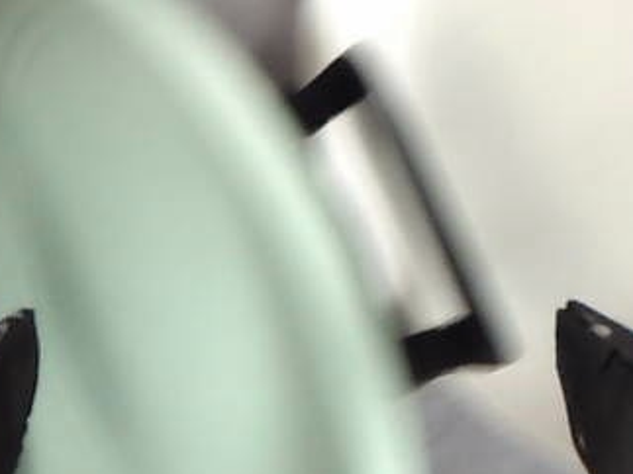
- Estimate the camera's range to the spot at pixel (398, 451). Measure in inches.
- It's about 6.1in away.
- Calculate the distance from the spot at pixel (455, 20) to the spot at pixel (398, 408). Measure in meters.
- That's roughly 0.146m.
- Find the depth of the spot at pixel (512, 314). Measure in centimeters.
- Maybe 28.4cm.
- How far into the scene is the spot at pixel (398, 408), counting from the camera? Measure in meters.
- Depth: 0.157m.
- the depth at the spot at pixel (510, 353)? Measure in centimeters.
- The camera is 28.5cm from the spot at pixel (510, 353).
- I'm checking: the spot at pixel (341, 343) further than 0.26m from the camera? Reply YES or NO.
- NO
